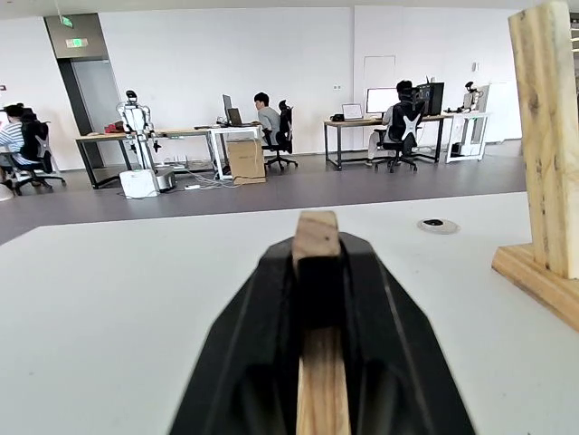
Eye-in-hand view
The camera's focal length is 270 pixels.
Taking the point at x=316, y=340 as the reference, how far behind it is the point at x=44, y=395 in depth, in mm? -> By about 107 mm.
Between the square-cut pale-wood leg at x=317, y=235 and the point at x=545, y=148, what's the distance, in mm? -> Straight line: 244 mm.
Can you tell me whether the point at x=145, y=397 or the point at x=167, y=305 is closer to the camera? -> The point at x=145, y=397 is closer.
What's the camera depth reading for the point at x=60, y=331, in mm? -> Looks like 238 mm.
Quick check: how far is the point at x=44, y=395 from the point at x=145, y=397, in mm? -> That's roughly 73 mm.
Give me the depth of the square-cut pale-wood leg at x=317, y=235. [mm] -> Close to 80 mm.
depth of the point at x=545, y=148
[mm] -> Somewhere near 219 mm.
